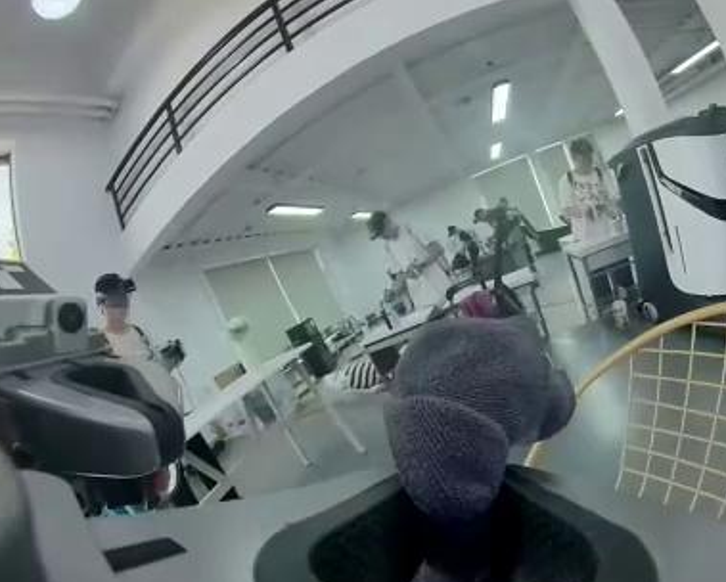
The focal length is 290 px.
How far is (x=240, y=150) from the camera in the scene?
247.2 centimetres

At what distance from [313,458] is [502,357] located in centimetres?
225.5

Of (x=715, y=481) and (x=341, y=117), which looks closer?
(x=715, y=481)

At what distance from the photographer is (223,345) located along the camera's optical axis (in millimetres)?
4507

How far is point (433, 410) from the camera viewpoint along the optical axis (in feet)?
0.261

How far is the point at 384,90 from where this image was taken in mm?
2676

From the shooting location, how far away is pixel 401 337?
2.232 metres

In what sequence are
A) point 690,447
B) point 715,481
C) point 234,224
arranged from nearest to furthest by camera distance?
1. point 715,481
2. point 690,447
3. point 234,224

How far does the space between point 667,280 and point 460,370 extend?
170.9 cm

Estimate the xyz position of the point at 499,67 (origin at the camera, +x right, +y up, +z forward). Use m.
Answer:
(1.286, 2.530, 2.574)

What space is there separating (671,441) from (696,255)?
0.853 m

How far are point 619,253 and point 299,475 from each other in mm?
2760

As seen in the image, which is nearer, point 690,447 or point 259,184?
point 690,447

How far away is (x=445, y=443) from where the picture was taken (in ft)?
0.249

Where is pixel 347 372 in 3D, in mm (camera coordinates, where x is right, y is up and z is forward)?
(-166, -768, 2776)

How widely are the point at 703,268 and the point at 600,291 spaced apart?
1.230m

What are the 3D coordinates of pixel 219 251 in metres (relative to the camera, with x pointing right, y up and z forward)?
(-2.457, 0.677, 5.074)

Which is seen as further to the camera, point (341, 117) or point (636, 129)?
point (341, 117)

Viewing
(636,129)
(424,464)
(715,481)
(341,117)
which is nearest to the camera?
(424,464)

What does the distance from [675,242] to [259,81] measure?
10.028 ft

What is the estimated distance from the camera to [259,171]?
337.4 cm

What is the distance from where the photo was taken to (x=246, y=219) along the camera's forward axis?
469.9 centimetres

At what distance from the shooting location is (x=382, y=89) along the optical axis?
2632 mm
